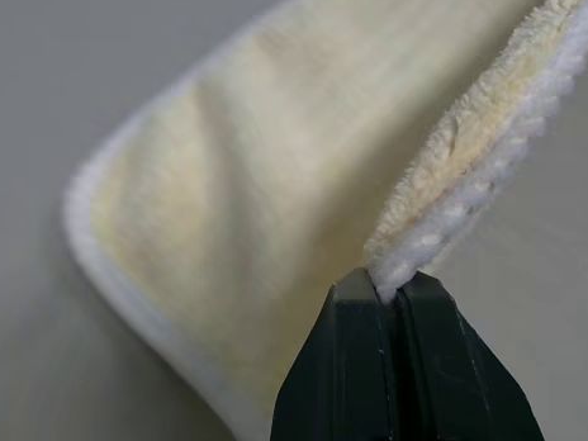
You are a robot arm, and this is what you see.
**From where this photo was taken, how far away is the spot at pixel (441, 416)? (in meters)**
0.059 meters

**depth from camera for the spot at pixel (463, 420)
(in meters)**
0.058 meters

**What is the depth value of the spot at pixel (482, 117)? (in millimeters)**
94 millimeters

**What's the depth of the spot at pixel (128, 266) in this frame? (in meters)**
0.189 meters

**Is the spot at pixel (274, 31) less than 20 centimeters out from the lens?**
no

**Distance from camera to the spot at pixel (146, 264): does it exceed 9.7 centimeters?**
yes

